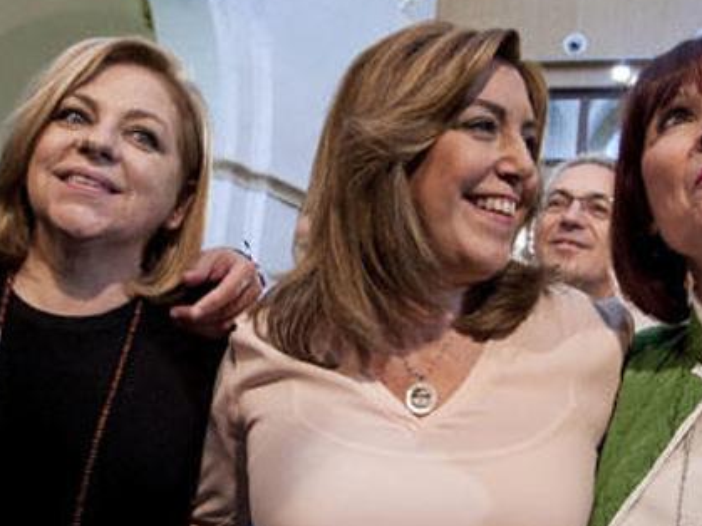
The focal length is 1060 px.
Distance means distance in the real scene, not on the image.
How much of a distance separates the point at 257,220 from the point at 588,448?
25.3 ft

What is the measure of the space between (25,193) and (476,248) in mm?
858

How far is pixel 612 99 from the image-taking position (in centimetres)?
1354

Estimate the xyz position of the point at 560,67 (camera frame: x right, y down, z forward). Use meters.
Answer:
(2.61, -2.43, 13.32)

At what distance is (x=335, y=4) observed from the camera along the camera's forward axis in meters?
11.1

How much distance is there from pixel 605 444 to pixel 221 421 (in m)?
0.67

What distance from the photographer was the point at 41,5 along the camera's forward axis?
407 inches

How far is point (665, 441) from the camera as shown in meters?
1.72

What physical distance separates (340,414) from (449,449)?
0.19 m

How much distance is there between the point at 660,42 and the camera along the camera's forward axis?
12.8m

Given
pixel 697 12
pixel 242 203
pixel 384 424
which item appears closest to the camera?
pixel 384 424

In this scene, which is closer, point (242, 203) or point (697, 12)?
point (242, 203)

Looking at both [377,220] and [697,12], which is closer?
[377,220]

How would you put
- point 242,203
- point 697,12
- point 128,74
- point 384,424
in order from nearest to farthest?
point 384,424, point 128,74, point 242,203, point 697,12

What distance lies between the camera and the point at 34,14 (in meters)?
10.4

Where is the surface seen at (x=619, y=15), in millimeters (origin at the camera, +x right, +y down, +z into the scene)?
(3256, -3001, 12979)

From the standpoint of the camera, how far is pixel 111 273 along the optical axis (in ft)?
6.54

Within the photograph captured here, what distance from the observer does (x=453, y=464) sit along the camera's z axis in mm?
1635

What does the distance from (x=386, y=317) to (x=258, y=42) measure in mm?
7954

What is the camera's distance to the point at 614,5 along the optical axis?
13.0 meters

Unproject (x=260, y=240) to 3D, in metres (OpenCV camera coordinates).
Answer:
(-0.80, -0.20, 9.36)

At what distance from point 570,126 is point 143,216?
40.0 feet

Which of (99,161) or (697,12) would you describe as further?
(697,12)
